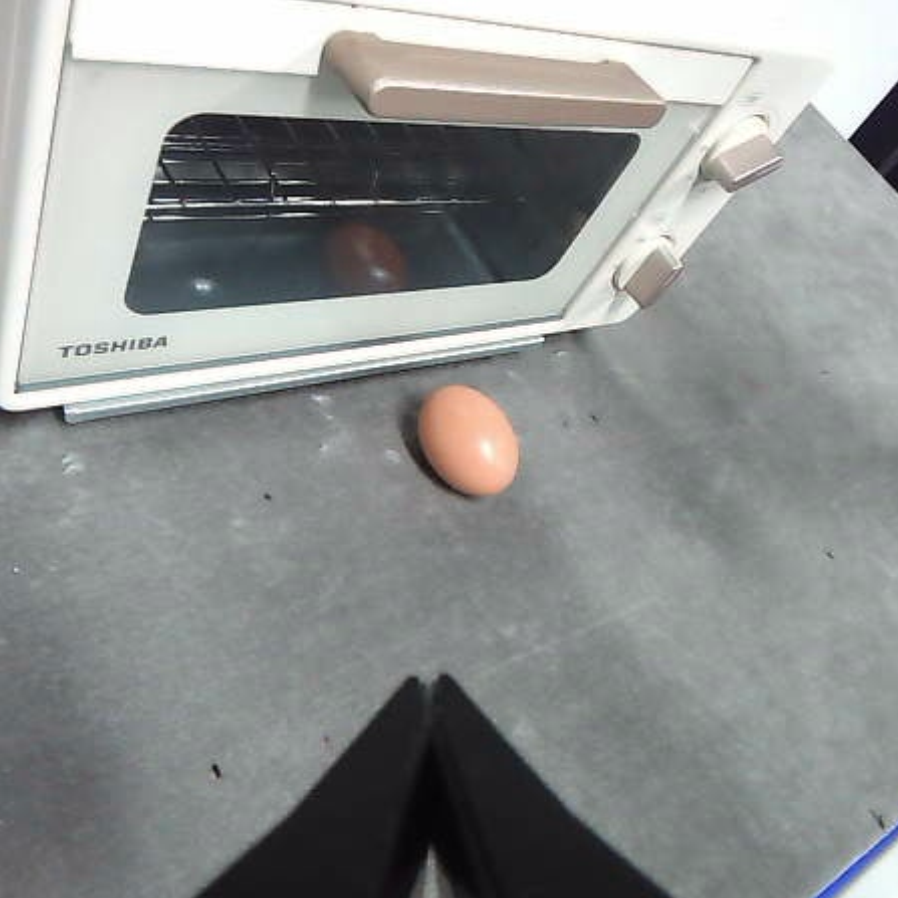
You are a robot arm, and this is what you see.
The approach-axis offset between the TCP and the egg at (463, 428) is 0.31 metres.
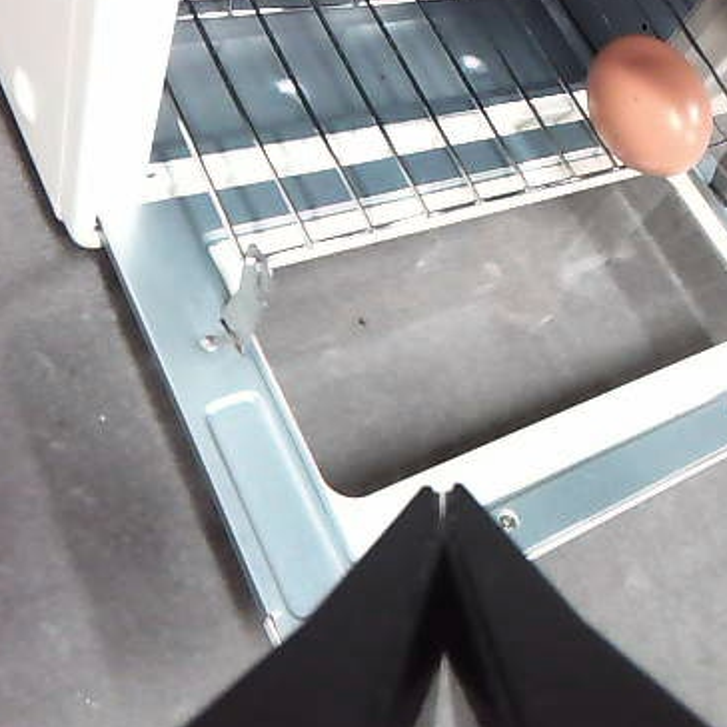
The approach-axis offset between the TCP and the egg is 0.24 metres.
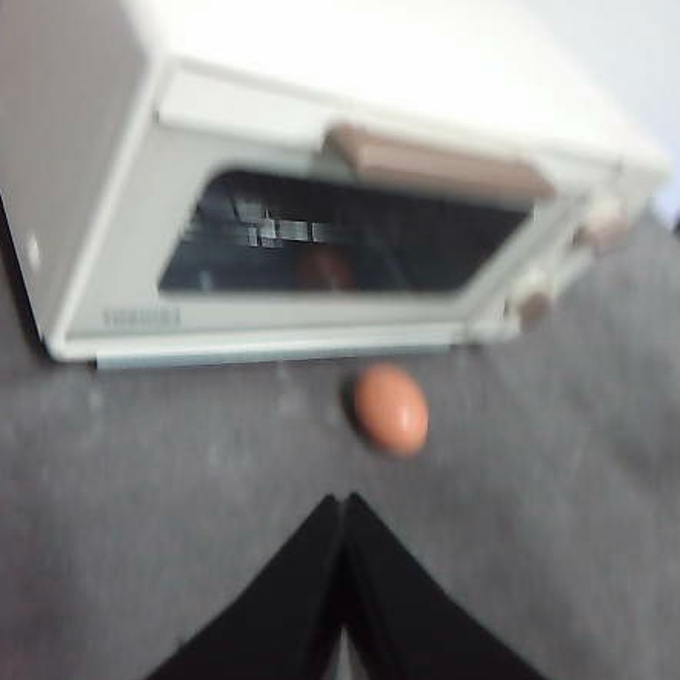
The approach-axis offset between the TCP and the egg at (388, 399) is 0.30 metres.
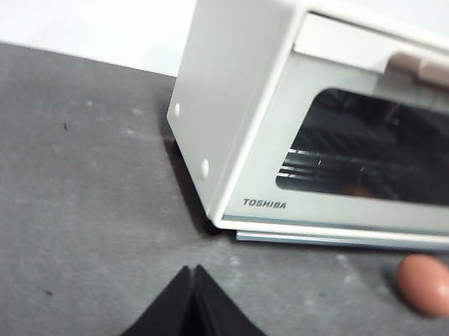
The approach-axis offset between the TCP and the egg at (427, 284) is 0.18 metres.
